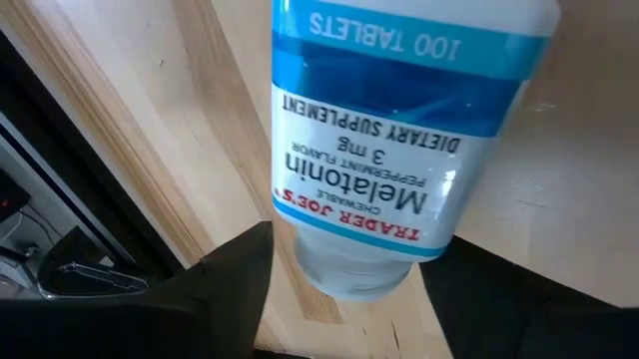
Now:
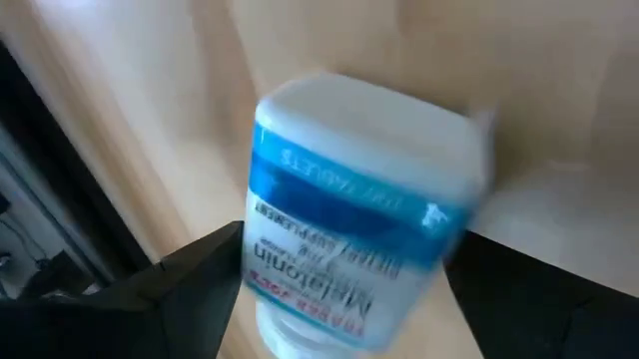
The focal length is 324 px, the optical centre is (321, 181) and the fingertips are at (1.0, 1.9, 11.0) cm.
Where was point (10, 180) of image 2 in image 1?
[26, 167]
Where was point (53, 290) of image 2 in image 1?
[69, 263]
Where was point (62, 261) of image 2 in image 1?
[75, 235]
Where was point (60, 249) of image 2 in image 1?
[73, 226]
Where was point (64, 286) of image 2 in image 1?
[79, 260]
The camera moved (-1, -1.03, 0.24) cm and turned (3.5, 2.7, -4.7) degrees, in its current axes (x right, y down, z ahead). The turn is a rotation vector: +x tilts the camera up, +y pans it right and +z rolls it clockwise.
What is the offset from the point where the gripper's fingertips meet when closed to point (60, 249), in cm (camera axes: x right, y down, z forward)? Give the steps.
In image 1: (73, 226)
Lens distortion: small
Without the rotation = (73, 226) rotated by (-3.5, -2.7, 4.7) degrees = (42, 226)
Shift in y = 226 − 249 = -23 px
Pixels from centre = 226 − 181 = 45 px
Depth = (focal length × move down − pixels from centre × move ahead) / shift = (324 × (-1.03) − 45 × 0.24) / (-23) = (-333.72 − 10.8) / (-23) = -344.52 / (-23) = 15.0 cm
Right of the camera ≈ -12.3 cm
Down from the camera ≈ 3.2 cm
From the fingertips = (right, down, depth) − fingertips = (-12.3, 3.2, 15.0) − (1.0, 1.9, 11.0) = (-13.3, 1.3, 4.0) cm
Between the fingers? no
